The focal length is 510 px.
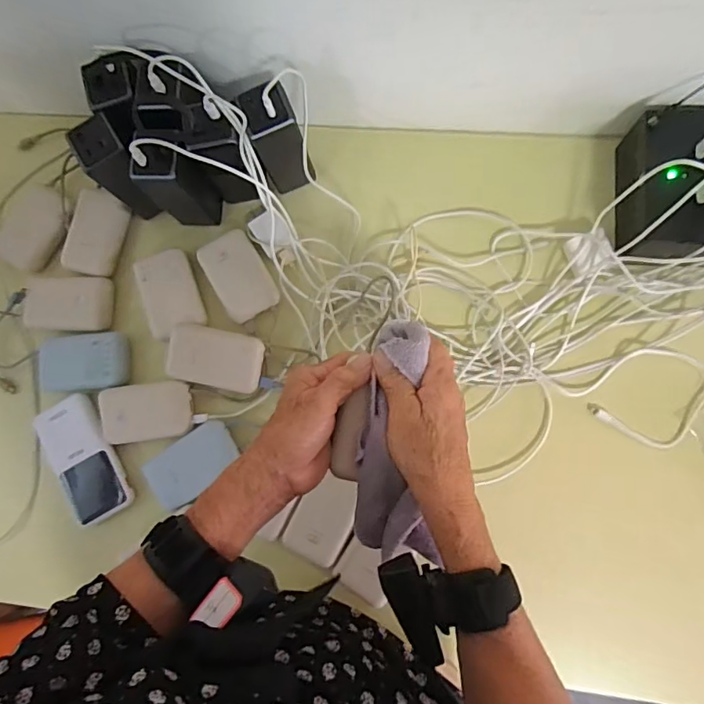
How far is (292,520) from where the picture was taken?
54.6cm

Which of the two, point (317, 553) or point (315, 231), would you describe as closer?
point (317, 553)

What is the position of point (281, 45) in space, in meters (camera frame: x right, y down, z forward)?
(-0.068, -0.297, 0.493)

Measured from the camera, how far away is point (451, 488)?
1.150 ft

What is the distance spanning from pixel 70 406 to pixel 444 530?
0.47 metres

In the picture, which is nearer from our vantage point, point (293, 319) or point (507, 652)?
point (507, 652)

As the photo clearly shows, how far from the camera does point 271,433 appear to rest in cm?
37.1

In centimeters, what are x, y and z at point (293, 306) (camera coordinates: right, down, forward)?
(-6.5, -5.0, 57.0)

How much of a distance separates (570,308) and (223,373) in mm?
388

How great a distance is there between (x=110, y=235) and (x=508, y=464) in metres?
0.54

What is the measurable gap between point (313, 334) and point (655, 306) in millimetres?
372

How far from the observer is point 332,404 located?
0.38m

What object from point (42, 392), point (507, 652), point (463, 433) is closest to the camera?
point (507, 652)

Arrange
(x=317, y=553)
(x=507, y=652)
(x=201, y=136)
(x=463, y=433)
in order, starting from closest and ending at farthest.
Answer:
(x=507, y=652) < (x=463, y=433) < (x=201, y=136) < (x=317, y=553)

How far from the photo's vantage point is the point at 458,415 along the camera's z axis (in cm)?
37.5

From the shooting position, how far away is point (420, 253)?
0.58 meters

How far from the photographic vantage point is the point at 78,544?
0.65 meters

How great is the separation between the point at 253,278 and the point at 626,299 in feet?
1.36

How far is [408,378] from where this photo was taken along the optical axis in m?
0.39

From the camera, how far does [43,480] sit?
60.8cm

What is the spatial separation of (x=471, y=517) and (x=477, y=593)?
48 mm

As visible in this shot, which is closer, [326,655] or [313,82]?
[326,655]

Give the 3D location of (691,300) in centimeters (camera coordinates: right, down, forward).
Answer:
(37.0, -5.6, 55.5)
